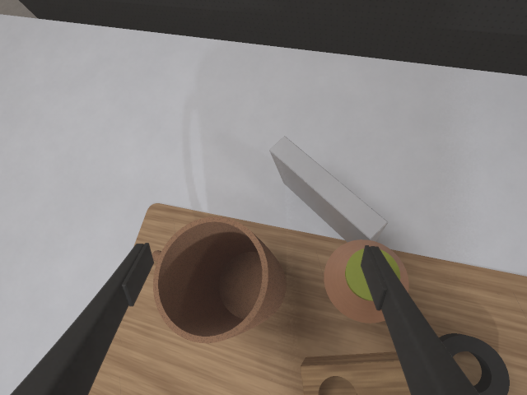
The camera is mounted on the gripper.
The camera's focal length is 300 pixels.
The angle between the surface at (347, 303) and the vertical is 27°.
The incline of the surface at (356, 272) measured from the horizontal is 0°.
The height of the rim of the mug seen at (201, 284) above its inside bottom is 12.1 centimetres.
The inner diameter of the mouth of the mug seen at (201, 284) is 8.6 centimetres.
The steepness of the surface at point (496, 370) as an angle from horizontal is 0°.
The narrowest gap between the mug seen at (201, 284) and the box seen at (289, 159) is 6.6 centimetres.
